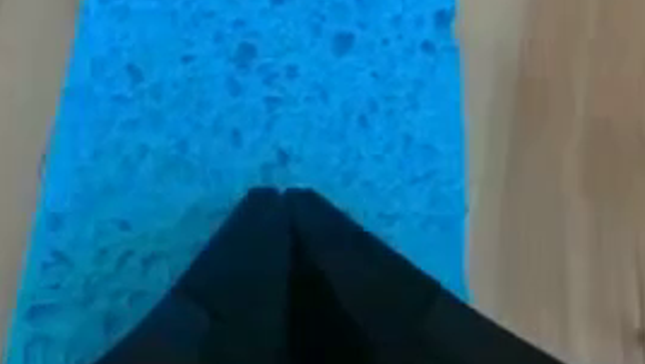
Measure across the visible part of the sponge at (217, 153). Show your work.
Real size ≈ 6.3 cm
Opposite edges: (54, 121), (465, 203)
Size in the image = sqrt((465 - 54)^2 + (203 - 121)^2) = 419 px
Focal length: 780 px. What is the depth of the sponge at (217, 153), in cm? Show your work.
Distance = focal length * real size / size in the image = 780 * 6.3 / 419 = 11.7 cm
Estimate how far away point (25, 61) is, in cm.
13.0
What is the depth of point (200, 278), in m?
0.08
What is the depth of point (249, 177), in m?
0.11
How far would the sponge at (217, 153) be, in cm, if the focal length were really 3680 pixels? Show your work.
Distance = focal length * real size / size in the image = 3680 * 6.3 / 419 = 55.3 cm
